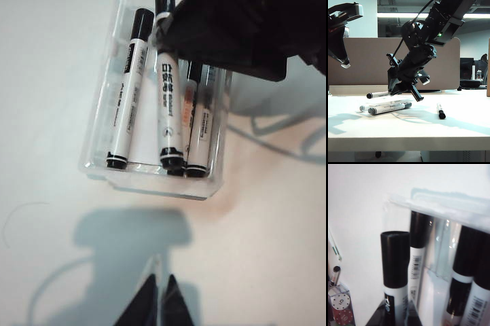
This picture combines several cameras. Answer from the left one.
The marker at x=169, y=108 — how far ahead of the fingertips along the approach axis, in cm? 14.4 cm
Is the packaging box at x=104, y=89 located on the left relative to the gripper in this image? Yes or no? yes
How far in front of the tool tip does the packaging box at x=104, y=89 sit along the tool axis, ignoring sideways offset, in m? 0.196 m
